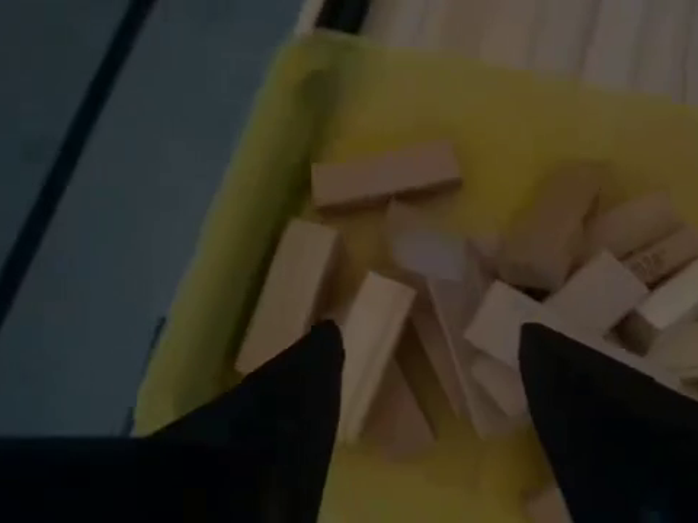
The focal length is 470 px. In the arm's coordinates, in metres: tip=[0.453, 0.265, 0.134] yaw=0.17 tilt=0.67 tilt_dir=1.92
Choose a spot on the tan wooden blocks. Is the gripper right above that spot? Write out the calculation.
Tan wooden blocks: at (509, 313)
Where the gripper would land: (452, 379)
Error right in the picture ~ 0.023 m
Error up in the picture ~ 0.020 m
Picture right, in the arm's axes = (cos(yaw), sin(yaw)) = (cos(0.17), sin(0.17)) = (0.986, 0.169)
Picture up, in the arm's axes = (-sin(yaw), cos(yaw)) = (-0.169, 0.986)
Move = error right * picture right + error up * picture up = 0.023 * (0.986, 0.169) + 0.020 * (-0.169, 0.986) = (0.019, 0.024) m
Target = tip + move = (0.453, 0.265) + (0.019, 0.024) = (0.472, 0.289) m
Distance to move = sqrt(0.019**2 + 0.024**2) = 0.031 m
Lined up (within 0.02 m)? 0.031 >= 0.02, so no
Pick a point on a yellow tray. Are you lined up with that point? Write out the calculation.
Yellow tray: at (240, 276)
Where the gripper would land: (452, 379)
Error right in the picture ~ -0.095 m
Error up in the picture ~ 0.047 m
Picture right, in the arm's axes = (cos(yaw), sin(yaw)) = (cos(0.17), sin(0.17)) = (0.986, 0.169)
Picture up, in the arm's axes = (-sin(yaw), cos(yaw)) = (-0.169, 0.986)
Move = error right * picture right + error up * picture up = -0.095 * (0.986, 0.169) + 0.047 * (-0.169, 0.986) = (-0.102, 0.030) m
Target = tip + move = (0.453, 0.265) + (-0.102, 0.030) = (0.351, 0.295) m
Distance to move = sqrt((-0.102)**2 + 0.030**2) = 0.106 m
Lined up (within 0.02 m)? 0.106 >= 0.02, so no
